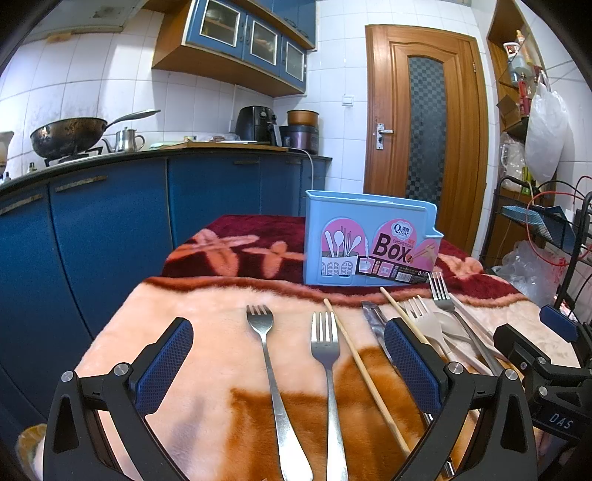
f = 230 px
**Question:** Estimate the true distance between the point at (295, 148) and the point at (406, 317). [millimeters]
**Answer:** I get 1406 mm.

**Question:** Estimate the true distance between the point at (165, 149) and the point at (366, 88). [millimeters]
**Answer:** I get 1397 mm.

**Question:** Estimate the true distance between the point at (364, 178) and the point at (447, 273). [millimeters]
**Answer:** I get 1247 mm.

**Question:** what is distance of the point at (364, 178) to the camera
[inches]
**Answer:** That's 56.4 in.

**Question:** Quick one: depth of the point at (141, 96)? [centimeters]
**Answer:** It's roughly 74.4 cm from the lens.

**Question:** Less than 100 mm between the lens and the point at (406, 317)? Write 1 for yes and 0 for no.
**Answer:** 0

